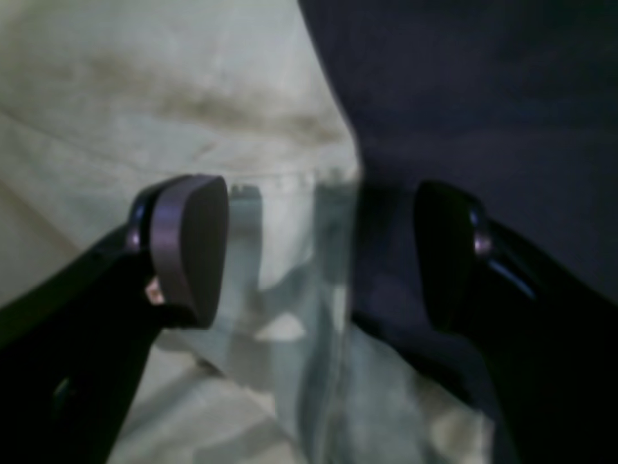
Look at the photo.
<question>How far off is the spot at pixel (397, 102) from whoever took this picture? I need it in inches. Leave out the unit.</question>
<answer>5.8</answer>
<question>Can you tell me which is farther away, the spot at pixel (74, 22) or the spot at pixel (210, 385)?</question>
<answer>spot at pixel (210, 385)</answer>
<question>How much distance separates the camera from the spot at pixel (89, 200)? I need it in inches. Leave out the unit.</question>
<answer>6.2</answer>
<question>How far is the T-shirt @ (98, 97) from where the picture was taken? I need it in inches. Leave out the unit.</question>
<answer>5.9</answer>
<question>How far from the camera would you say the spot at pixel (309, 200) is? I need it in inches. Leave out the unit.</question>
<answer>6.0</answer>
